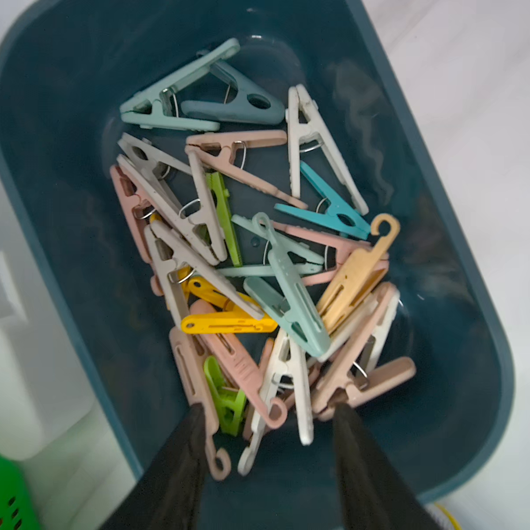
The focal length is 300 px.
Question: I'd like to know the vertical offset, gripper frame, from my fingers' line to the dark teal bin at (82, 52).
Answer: 10.5 centimetres up

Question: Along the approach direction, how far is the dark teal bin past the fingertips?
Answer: 10.2 centimetres

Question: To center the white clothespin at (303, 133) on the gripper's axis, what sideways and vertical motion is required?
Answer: 1.8 centimetres right, 7.0 centimetres up

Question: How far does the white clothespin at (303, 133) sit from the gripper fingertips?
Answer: 13.4 centimetres

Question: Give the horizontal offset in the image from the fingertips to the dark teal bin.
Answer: 9.0 centimetres left

